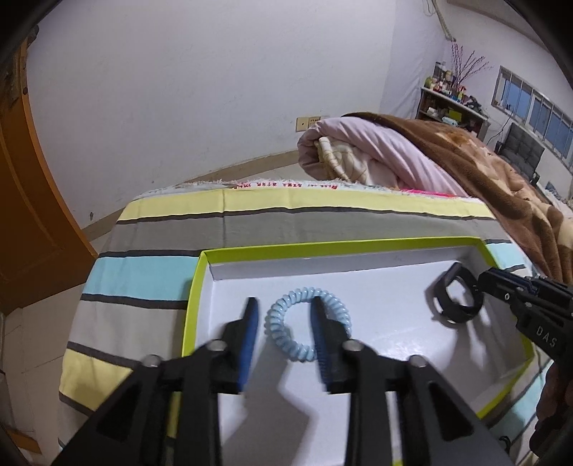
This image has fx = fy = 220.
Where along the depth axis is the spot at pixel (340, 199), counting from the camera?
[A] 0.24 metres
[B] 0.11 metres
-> A
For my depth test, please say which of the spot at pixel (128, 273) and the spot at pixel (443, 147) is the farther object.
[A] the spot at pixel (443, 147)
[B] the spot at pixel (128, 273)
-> A
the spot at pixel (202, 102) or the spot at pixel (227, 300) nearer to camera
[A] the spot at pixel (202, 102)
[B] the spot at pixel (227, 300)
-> B
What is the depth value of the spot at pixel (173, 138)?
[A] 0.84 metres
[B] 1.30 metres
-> A
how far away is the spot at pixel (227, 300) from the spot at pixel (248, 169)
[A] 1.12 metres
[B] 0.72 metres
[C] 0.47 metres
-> A
